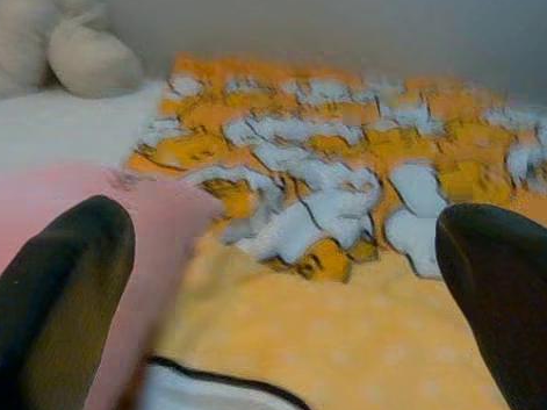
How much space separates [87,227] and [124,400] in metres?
0.213

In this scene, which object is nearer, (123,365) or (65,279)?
(65,279)

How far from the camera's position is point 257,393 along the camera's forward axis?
0.272 metres

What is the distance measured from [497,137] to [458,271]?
0.771 meters

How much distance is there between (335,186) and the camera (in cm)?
59.5

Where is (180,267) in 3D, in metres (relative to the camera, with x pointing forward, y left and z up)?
(0.333, 0.066, -0.044)

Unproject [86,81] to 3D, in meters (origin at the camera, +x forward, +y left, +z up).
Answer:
(0.974, 0.400, 0.263)

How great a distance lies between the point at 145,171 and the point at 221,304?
36.2cm

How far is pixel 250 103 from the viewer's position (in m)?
0.923

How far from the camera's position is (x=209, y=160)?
671mm

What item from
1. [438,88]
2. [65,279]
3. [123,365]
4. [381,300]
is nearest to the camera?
[65,279]

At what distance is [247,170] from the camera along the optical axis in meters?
0.639

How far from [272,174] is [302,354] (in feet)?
1.185

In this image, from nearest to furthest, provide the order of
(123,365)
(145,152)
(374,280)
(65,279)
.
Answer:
(65,279) → (123,365) → (374,280) → (145,152)

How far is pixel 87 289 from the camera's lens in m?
0.076

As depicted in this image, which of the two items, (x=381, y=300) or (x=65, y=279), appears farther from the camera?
(x=381, y=300)

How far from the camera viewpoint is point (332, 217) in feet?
1.701

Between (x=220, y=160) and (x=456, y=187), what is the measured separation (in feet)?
1.043

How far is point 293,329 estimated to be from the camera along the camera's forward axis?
308 mm

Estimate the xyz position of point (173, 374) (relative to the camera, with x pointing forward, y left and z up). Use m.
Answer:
(0.283, 0.060, -0.100)

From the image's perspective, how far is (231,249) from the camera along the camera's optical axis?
15.02 inches

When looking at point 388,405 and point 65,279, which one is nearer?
point 65,279

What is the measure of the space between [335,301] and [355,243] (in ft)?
0.499
